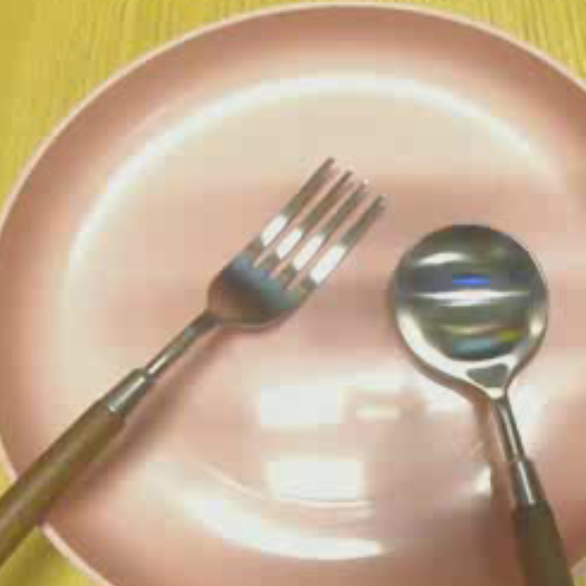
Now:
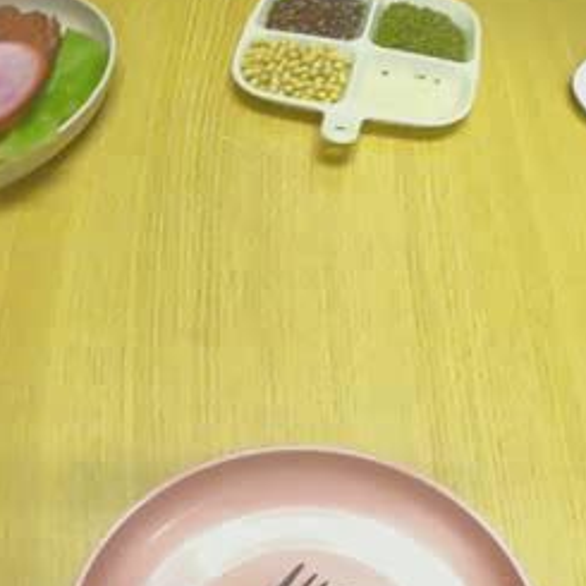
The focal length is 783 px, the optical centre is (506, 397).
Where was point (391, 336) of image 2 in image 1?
out of view
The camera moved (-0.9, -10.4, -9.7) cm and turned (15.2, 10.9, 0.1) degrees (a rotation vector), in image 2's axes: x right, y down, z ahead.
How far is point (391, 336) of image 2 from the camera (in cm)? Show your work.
Same point in image 1: out of view, so can't triangulate
Depth ≈ 39.9 cm
